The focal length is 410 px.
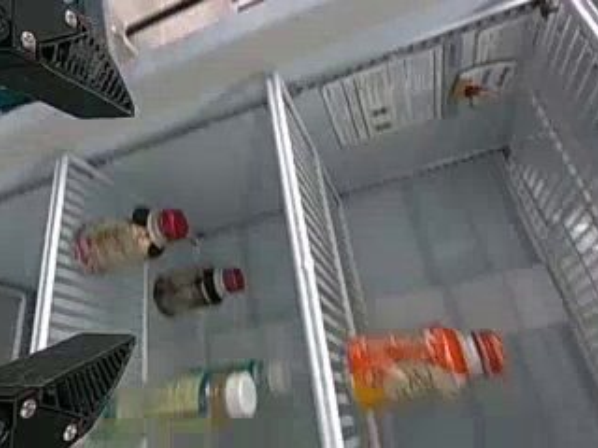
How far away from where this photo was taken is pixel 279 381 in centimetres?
51.2

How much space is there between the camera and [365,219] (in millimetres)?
716

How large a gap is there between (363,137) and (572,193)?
0.259 meters

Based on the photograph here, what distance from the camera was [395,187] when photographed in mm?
711

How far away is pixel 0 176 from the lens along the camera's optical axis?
0.520 m

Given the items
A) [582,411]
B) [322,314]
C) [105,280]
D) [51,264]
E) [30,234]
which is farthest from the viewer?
[30,234]

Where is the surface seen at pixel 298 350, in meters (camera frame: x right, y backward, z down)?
(-0.002, -0.654, 0.203)

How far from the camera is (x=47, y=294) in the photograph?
0.408 m

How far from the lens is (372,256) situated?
0.696 m

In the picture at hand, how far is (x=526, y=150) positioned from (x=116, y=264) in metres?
0.562

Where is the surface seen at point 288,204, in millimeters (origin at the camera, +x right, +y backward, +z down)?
(-10, -359, -17)

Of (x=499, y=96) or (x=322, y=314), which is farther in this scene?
(x=499, y=96)

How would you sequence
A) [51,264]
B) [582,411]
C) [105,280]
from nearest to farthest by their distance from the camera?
[51,264] < [105,280] < [582,411]

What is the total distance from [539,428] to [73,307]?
61.1 centimetres

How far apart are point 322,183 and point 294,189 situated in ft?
0.626

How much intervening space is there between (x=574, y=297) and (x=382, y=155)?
32.0 cm

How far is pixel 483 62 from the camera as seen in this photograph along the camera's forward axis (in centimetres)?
48.6

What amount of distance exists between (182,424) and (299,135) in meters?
0.346

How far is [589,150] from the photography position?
0.420 m

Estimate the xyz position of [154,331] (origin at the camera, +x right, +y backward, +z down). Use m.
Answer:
(-0.210, -0.577, 0.156)

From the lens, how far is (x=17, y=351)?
81.8 cm

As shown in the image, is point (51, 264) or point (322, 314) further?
point (51, 264)

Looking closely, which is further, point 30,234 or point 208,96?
point 30,234
